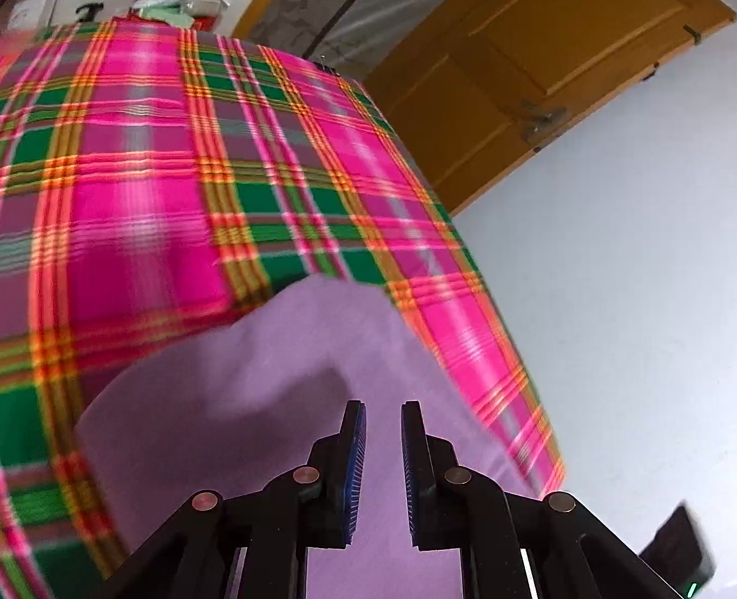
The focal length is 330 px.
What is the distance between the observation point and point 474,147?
3.525 ft

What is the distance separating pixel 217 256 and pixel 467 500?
204 millimetres

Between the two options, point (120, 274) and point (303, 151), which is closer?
point (120, 274)

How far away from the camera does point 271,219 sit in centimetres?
25.2

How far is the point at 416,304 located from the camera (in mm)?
310

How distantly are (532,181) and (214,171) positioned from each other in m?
1.188

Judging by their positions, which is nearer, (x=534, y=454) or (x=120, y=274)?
(x=120, y=274)

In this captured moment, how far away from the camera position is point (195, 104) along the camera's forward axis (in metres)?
0.262

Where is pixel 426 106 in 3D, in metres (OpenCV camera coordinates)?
(0.232, -0.833, 1.246)

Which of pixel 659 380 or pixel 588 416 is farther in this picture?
pixel 588 416

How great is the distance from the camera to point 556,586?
37 mm

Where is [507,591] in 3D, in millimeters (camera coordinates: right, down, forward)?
(23, 48, 36)

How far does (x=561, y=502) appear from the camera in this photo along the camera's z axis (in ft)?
0.184

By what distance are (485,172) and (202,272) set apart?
107.4 centimetres

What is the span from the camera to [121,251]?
0.162 meters

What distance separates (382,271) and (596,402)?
1076mm

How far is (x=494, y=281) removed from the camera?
4.186ft

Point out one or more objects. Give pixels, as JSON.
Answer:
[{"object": "purple garment", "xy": [283, 385]}]
